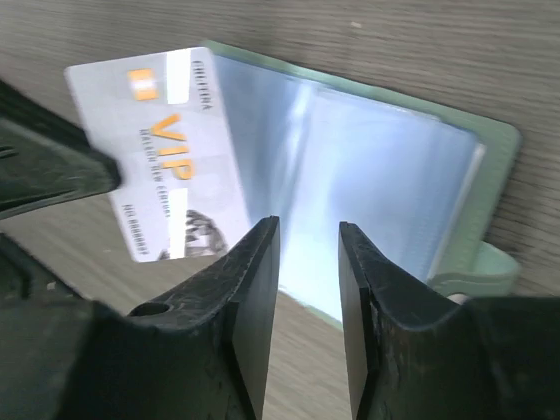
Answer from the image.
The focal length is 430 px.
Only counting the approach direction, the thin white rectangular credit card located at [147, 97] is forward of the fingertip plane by 43 mm.
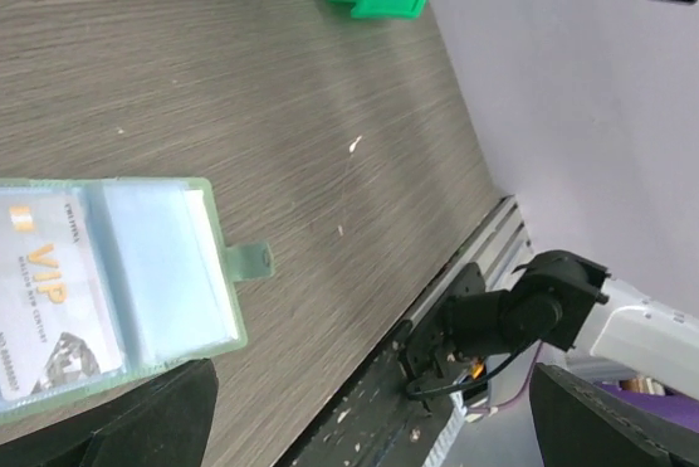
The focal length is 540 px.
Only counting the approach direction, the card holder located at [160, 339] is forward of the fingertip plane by 85 mm.
